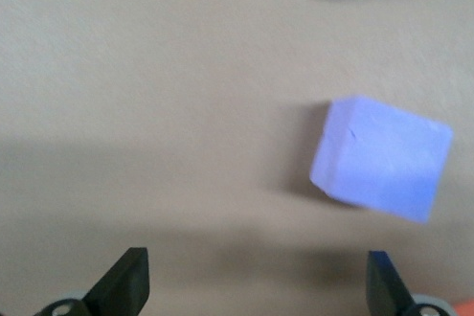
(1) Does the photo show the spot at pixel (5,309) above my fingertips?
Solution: No.
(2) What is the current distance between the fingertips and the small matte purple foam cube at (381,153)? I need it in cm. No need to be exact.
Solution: The gap is 9 centimetres.
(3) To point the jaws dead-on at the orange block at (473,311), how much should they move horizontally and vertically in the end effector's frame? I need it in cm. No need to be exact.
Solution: Shift 15 centimetres to the right and 8 centimetres down.
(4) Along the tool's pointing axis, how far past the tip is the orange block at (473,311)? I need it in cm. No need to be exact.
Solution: Still 10 centimetres.
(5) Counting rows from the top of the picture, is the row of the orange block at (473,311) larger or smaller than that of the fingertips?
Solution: The row number is larger for the orange block at (473,311).
